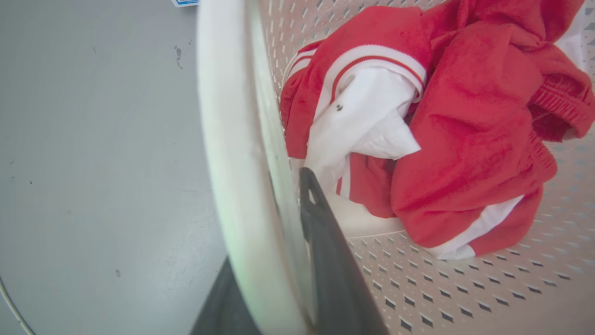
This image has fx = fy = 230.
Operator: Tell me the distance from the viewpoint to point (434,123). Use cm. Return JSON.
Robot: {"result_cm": 16.5}
